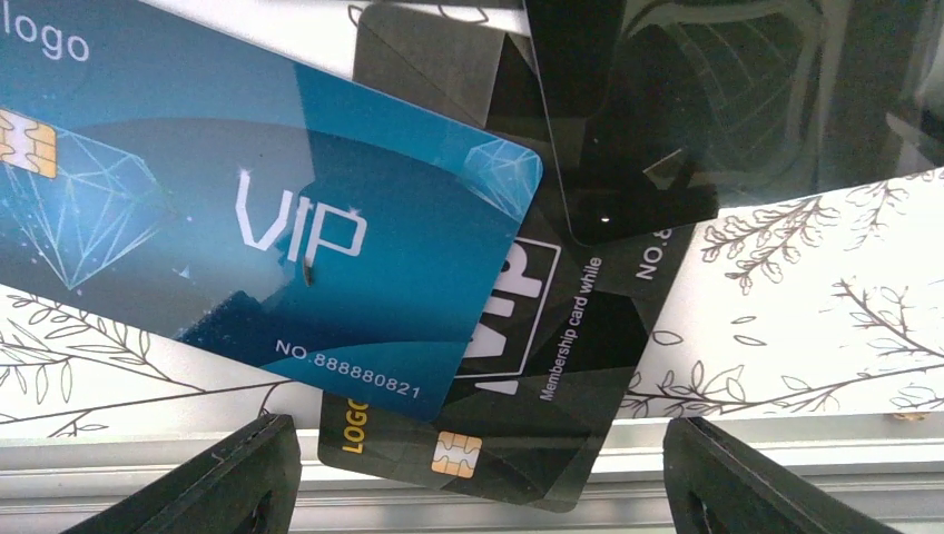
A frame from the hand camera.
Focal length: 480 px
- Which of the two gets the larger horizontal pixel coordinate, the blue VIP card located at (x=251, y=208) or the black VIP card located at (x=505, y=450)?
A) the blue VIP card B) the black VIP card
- B
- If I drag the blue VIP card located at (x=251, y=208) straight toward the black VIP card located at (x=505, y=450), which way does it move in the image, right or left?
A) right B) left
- A
